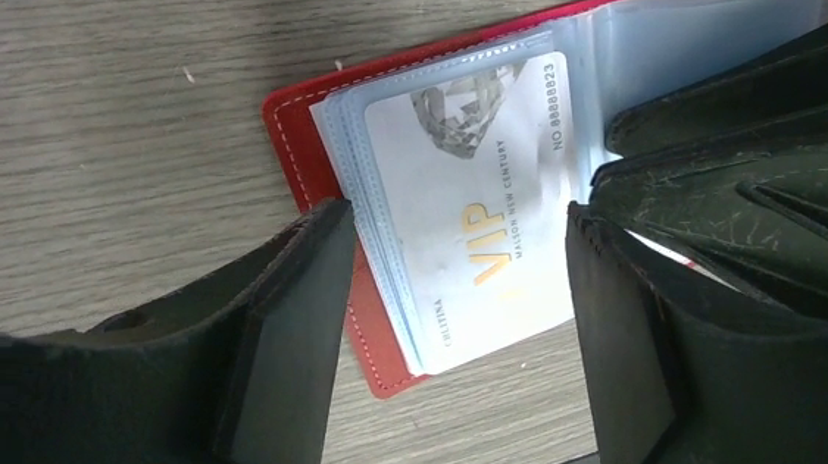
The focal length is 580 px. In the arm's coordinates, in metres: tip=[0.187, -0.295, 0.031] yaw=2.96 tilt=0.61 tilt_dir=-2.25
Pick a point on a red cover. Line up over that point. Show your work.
Red cover: at (286, 112)
Going straight down, the gripper lands at: (449, 206)
Gap right in the image ≈ -0.040 m
Gap up in the image ≈ 0.027 m
Image right, in the arm's axes = (cos(yaw), sin(yaw)) = (cos(2.96), sin(2.96)) = (-0.984, 0.181)
Image up, in the arm's axes = (-sin(yaw), cos(yaw)) = (-0.181, -0.984)
Move = gap right × image right + gap up × image up = -0.040 × (-0.984, 0.181) + 0.027 × (-0.181, -0.984) = (0.034, -0.034) m
New position = tip + move = (0.187, -0.295) + (0.034, -0.034) = (0.221, -0.329) m
Distance to move = √(0.034² + (-0.034)²) = 0.048 m
Lined up before the move (within 0.02 m)? 0.048 ≥ 0.02, so no
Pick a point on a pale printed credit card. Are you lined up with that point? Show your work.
Pale printed credit card: at (475, 149)
Going straight down, the gripper lands at: (449, 206)
Gap right in the image ≈ 0.007 m
Gap up in the image ≈ 0.017 m
Image right, in the arm's axes = (cos(yaw), sin(yaw)) = (cos(2.96), sin(2.96)) = (-0.984, 0.181)
Image up, in the arm's axes = (-sin(yaw), cos(yaw)) = (-0.181, -0.984)
Move = gap right × image right + gap up × image up = 0.007 × (-0.984, 0.181) + 0.017 × (-0.181, -0.984) = (-0.010, -0.015) m
New position = tip + move = (0.187, -0.295) + (-0.010, -0.015) = (0.177, -0.310) m
Distance to move = √((-0.010)² + (-0.015)²) = 0.018 m
Lined up (within 0.02 m)? 0.018 < 0.02, so yes
